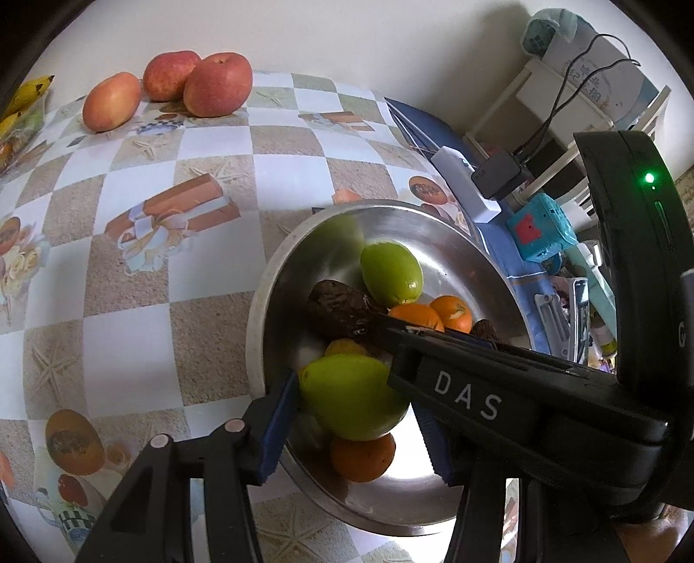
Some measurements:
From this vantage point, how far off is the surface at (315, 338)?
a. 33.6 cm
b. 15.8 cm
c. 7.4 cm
b.
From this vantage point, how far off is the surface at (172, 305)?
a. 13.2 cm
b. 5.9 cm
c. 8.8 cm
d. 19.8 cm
a.
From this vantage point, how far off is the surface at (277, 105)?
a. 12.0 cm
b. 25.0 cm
b.
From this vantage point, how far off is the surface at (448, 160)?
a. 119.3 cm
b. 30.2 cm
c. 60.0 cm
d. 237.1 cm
b.
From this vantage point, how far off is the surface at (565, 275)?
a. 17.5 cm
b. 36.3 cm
b.
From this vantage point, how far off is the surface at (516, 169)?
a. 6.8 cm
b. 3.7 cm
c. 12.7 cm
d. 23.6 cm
d.
